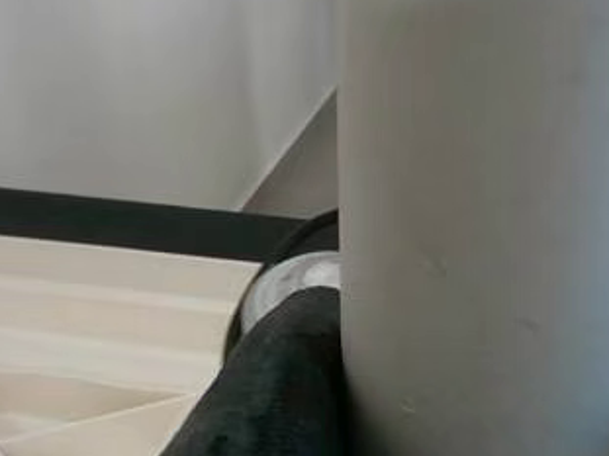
[request] Which one is less deep in the scene, the surface at [245, 384] or the surface at [61, 319]?
1: the surface at [61, 319] 2: the surface at [245, 384]
[reply] 2
[request] Could you estimate how far the surface at [445, 312] is from the camera?
1: 6.2 centimetres 2: 3.4 centimetres
[reply] 1
[request] need distance the surface at [472, 128] to the surface at [200, 253]
1: 49.9 centimetres 2: 91.5 centimetres
[reply] 1
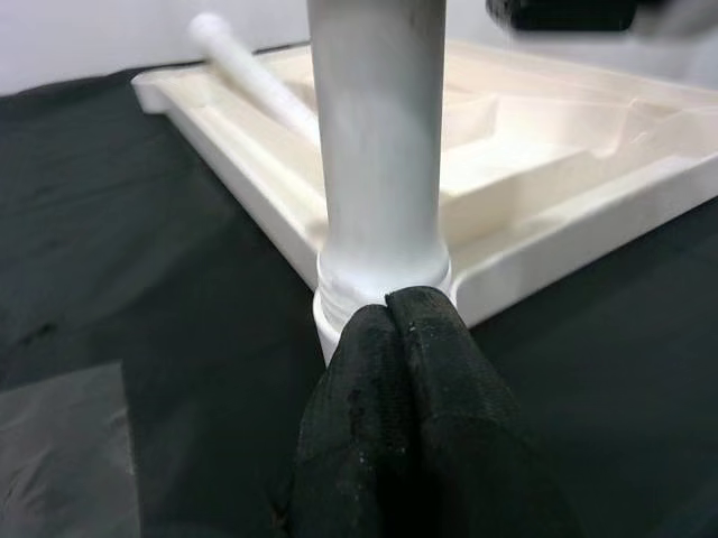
[request] Which one is less deep in the scene, the surface at [94, 178] or the surface at [356, 92]?
1: the surface at [94, 178] 2: the surface at [356, 92]
[reply] 2
[request] Could you estimate how far the surface at [260, 333] is from the camera?
1: 21.3 centimetres 2: 6.0 centimetres 3: 11.3 centimetres
[reply] 1
[request] need distance the surface at [38, 325] to the surface at [68, 368]
1: 4.1 centimetres 2: 2.2 centimetres 3: 1.2 centimetres
[reply] 1
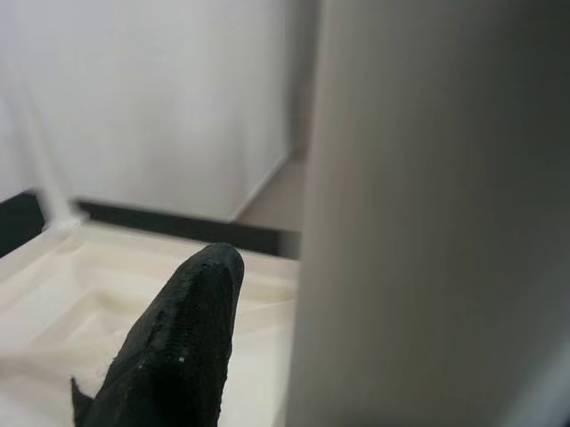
[request] Which one is less deep in the scene, the surface at [157, 339] or the surface at [140, 127]?
1: the surface at [140, 127] 2: the surface at [157, 339]
[reply] 2
[request] Could you estimate how far the surface at [201, 287] is from the camera?
1: 7.5 centimetres 2: 23.2 centimetres 3: 4.3 centimetres 4: 13.2 centimetres
[reply] 1
[request] need distance the surface at [462, 187] to the surface at [485, 171]
[reply] 0.4 centimetres
